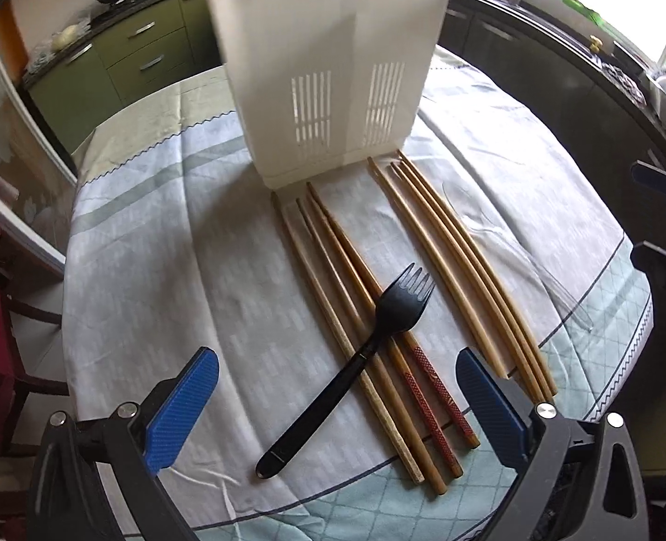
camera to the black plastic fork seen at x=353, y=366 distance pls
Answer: 0.159m.
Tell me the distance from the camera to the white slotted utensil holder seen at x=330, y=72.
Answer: 0.139m.
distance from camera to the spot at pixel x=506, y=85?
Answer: 0.622m.
